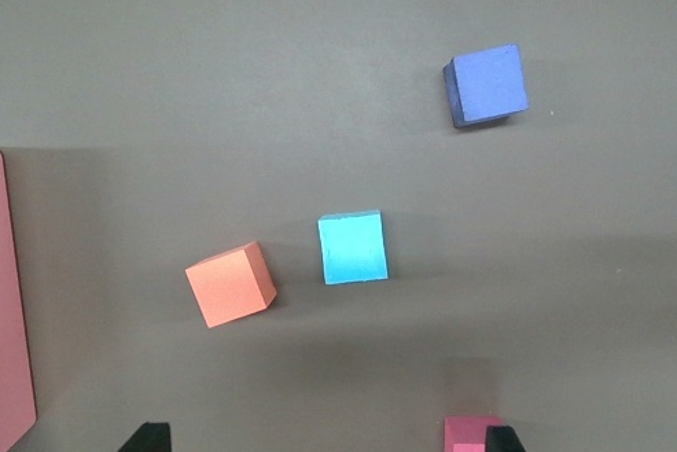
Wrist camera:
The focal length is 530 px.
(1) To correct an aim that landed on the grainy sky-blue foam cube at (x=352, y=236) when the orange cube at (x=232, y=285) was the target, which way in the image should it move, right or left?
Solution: left
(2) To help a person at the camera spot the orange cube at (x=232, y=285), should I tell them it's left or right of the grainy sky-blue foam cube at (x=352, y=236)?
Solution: left
